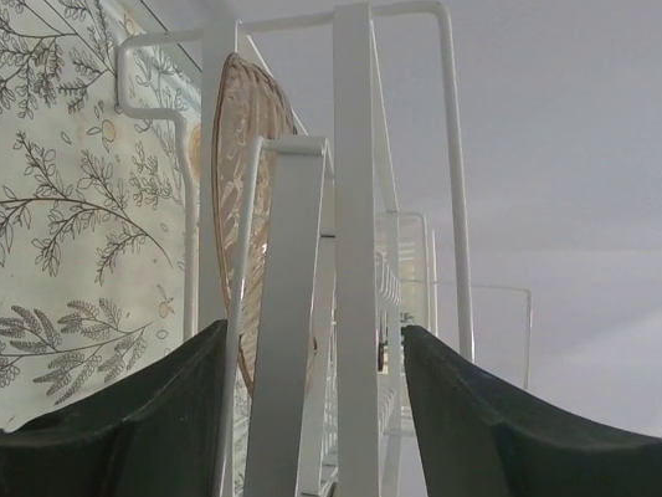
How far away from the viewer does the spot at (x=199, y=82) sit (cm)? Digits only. 29.3
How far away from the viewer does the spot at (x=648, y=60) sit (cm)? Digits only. 32.7
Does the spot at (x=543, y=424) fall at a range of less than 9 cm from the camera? Yes.
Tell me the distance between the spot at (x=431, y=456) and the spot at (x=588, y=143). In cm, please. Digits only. 45.0
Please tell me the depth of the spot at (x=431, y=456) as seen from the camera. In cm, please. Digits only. 10.7
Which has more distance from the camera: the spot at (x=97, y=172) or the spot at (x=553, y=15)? spot at (x=553, y=15)
